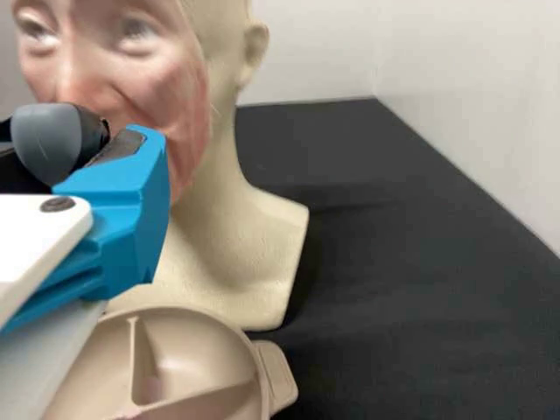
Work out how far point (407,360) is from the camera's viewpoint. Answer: 11.8 inches
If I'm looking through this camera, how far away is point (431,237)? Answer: 16.9 inches
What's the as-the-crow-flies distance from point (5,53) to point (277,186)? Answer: 28.2 inches
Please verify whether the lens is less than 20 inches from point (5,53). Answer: No
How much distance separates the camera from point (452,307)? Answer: 13.4 inches
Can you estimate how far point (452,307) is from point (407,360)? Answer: 2.9 inches
